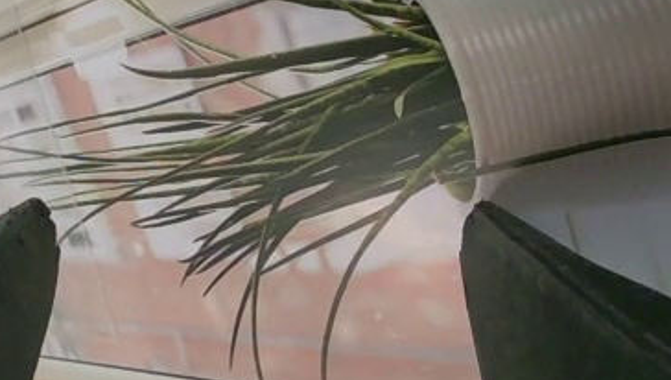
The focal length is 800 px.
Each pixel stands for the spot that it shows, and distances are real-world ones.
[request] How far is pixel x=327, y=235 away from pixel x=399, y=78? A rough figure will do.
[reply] 4 centimeters
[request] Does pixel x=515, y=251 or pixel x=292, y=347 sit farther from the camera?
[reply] pixel x=292, y=347
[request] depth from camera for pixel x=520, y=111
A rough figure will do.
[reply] 13 centimeters
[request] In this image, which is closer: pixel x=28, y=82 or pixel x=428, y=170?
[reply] pixel x=428, y=170
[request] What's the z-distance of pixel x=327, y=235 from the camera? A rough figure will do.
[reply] 18 centimeters
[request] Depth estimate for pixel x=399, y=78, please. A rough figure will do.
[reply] 15 centimeters
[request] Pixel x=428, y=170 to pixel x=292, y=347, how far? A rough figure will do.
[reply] 7 centimeters
